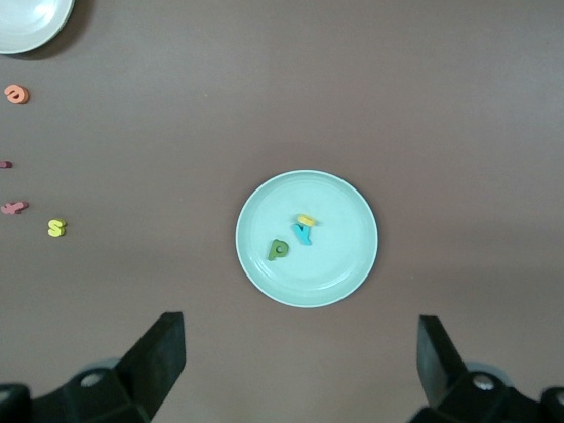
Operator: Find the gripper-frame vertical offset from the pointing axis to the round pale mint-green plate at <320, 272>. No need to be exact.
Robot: Down by 124 mm.
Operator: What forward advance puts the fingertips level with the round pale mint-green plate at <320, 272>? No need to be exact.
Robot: 405 mm.
